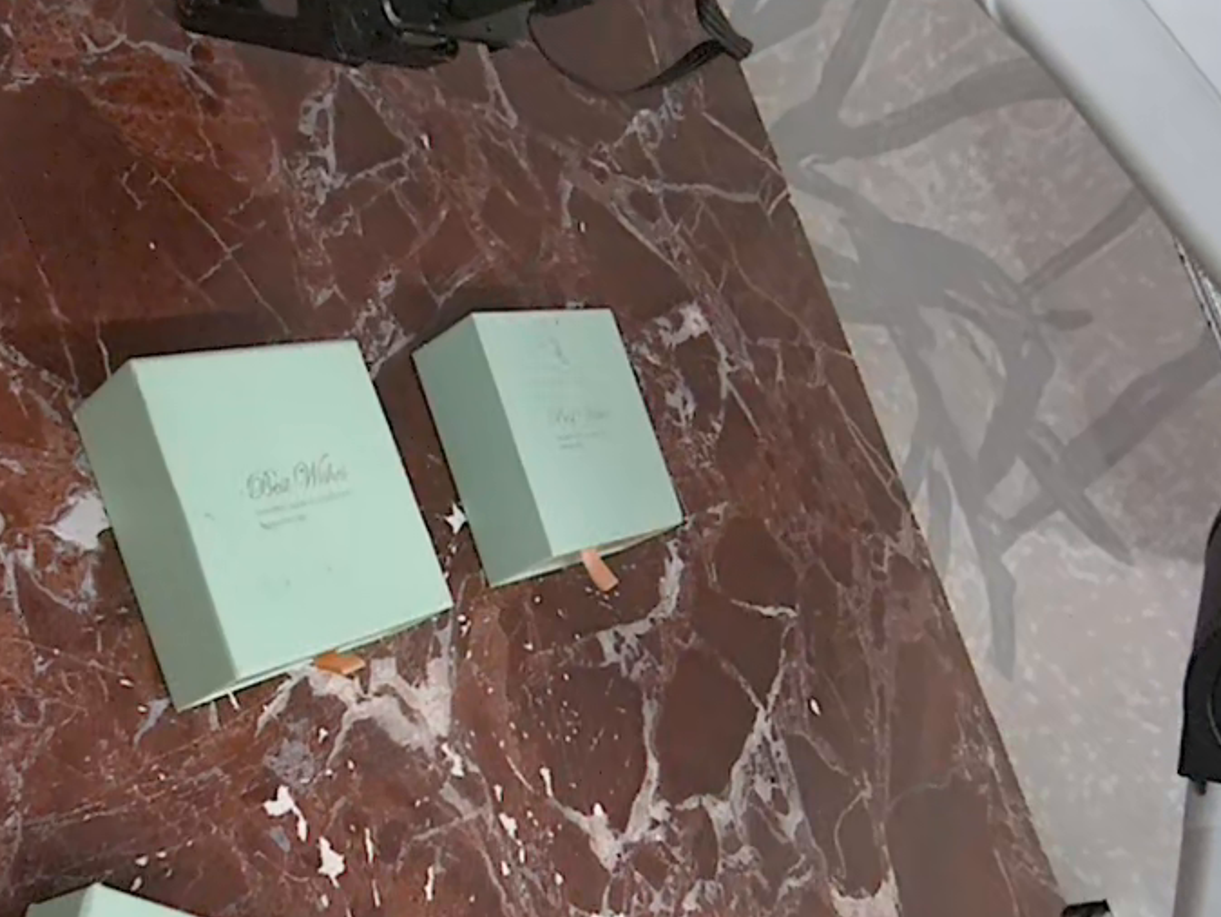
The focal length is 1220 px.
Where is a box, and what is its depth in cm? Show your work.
Position in the image: (243, 446)
Endpoints: (208, 355), (312, 654)
Span in pixels = √((312 − 208)² + (654 − 355)²) = 317 px
Real span ≈ 8.9 cm
Distance = focal length × real span / span in pixels = 1220 × 8.9 / 317 = 34.3 cm
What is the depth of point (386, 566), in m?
0.387
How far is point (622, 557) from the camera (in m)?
0.540
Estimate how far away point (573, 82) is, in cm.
62.4
